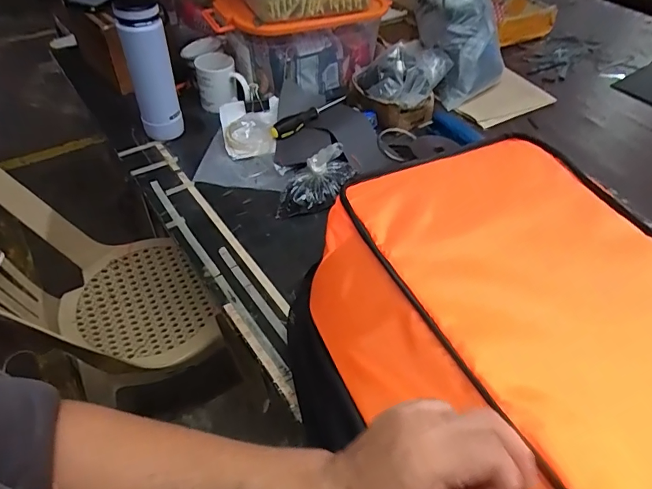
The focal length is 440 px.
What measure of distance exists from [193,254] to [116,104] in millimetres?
485

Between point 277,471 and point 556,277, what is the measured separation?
1.053ft

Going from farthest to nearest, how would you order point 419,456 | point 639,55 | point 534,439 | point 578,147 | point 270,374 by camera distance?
point 639,55 → point 578,147 → point 270,374 → point 534,439 → point 419,456

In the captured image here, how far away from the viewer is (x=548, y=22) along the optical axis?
1182mm

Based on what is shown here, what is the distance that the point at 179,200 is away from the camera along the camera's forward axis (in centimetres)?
78.1

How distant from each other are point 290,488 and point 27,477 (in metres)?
0.174

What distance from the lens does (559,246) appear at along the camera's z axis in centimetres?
46.5

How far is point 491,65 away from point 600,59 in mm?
401

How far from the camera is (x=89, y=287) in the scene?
1.031 meters

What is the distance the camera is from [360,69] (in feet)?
3.114

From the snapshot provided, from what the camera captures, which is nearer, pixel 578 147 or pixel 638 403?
pixel 638 403

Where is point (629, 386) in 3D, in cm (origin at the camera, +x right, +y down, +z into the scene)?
(25.1, 11.7, 36.5)

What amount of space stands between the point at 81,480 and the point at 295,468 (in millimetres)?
160

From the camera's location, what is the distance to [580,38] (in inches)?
47.40

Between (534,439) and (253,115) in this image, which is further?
(253,115)

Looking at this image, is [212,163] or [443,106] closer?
[212,163]

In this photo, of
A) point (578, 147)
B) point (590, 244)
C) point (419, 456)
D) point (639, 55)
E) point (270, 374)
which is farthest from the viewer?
point (639, 55)

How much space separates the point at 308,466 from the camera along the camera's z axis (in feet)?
1.046

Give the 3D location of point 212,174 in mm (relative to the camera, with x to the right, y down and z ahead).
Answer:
(-208, -129, 813)

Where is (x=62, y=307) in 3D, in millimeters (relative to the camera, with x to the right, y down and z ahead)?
(-581, 138, 971)

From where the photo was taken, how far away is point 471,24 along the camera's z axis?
0.912 metres

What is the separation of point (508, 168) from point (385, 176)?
149mm

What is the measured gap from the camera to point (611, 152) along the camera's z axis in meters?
0.907
